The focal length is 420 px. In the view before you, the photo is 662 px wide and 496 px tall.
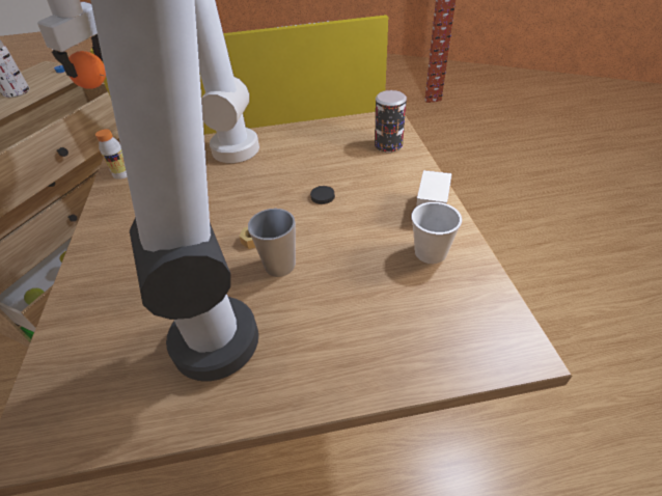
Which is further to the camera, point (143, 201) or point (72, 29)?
point (72, 29)

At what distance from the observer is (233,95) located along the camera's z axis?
88.6 centimetres

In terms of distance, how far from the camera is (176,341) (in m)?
0.59

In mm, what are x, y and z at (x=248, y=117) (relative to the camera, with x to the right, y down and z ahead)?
(-249, -393, 1262)

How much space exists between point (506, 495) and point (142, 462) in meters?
1.05

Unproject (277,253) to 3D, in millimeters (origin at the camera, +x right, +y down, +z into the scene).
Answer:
(-85, 9, 663)

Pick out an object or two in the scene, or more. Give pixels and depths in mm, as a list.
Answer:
- can [389, 120]: 905 mm
- cap [323, 194]: 850 mm
- cup [434, 221]: 724 mm

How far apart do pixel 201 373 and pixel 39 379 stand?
0.806 feet

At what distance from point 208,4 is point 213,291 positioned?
57.9cm

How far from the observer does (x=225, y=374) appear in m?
0.57

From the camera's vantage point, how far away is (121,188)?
0.92m

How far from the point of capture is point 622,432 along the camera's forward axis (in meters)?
1.26

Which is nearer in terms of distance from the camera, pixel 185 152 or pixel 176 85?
pixel 176 85

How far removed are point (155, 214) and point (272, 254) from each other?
0.27m

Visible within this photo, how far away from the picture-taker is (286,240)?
0.65 m

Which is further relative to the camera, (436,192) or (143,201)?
(436,192)

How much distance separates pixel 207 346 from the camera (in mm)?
564

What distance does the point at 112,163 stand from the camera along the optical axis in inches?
36.16
